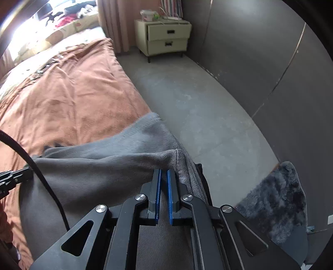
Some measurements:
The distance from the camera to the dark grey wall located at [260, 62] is 588 millimeters.
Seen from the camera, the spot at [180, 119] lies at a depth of 829 millimeters.
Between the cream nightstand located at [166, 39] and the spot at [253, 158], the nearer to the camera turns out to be the spot at [253, 158].
